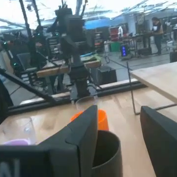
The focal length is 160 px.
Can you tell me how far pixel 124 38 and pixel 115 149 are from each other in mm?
4236

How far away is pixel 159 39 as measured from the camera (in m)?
4.04

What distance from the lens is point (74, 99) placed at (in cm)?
73.5

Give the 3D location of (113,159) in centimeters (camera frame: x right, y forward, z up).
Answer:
(2.8, 17.5, -7.9)

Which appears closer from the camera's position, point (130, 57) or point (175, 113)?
point (175, 113)

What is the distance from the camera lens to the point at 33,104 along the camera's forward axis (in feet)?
2.61

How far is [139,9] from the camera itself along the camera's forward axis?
3926 mm

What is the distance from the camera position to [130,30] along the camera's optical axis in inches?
159.58

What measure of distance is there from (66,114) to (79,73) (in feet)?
0.61

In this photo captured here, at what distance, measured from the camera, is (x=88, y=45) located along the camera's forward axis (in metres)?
0.52

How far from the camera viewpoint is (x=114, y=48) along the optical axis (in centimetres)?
416.5

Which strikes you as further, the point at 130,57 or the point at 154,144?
the point at 130,57

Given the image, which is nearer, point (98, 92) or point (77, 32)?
point (77, 32)

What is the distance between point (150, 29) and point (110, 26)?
104.1 cm

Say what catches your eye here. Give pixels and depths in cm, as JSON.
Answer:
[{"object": "black cup", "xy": [106, 147], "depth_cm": 23.2}]

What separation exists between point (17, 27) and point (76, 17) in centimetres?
352.0

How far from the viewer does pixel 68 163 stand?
50 mm

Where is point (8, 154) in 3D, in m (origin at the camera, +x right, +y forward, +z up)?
(-0.017, 0.036, -0.014)
